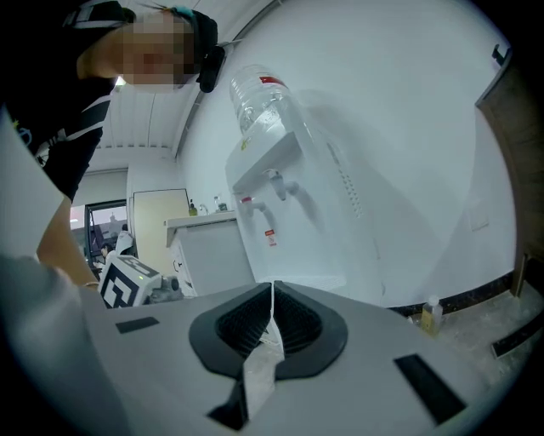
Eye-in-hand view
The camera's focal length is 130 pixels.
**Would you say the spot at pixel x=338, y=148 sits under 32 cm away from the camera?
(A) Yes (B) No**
B

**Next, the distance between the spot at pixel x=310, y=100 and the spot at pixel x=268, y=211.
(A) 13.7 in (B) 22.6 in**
B

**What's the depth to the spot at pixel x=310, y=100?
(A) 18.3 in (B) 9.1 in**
A

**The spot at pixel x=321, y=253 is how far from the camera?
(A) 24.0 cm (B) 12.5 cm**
A

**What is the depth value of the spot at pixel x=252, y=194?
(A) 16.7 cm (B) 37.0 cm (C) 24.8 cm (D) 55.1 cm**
B

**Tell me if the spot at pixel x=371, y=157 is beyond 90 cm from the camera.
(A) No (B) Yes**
A

